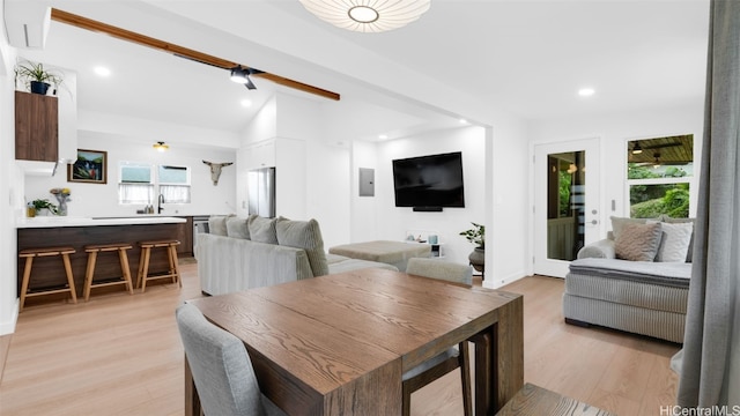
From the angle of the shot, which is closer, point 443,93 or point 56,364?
point 56,364

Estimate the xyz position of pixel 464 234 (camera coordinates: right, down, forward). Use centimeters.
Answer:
(143, 40, 525)

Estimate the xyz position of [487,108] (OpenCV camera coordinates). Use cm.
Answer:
(146, -124, 428)

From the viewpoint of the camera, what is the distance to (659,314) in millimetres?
2715

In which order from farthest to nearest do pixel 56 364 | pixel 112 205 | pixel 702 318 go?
pixel 112 205 → pixel 56 364 → pixel 702 318

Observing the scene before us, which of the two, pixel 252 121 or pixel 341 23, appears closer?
pixel 341 23

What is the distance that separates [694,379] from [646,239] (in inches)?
109

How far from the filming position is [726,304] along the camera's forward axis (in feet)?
3.30

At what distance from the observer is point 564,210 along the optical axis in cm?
494

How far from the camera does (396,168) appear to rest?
611 centimetres

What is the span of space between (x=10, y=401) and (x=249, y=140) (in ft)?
18.4

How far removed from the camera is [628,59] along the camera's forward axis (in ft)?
9.67

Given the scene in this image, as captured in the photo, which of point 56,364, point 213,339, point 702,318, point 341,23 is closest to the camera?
point 213,339

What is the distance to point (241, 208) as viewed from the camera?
7.39 metres

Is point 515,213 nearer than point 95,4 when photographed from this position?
No

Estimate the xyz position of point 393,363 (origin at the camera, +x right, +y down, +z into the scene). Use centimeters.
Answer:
(6, 39, 86)

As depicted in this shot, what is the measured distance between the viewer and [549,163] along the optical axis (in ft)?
16.5

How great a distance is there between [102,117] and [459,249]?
6.45m

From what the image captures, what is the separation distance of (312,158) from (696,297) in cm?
583

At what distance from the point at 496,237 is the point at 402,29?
290 centimetres

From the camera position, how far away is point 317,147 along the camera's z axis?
6.51m

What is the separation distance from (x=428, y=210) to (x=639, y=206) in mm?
2842

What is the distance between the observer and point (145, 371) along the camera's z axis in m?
2.33
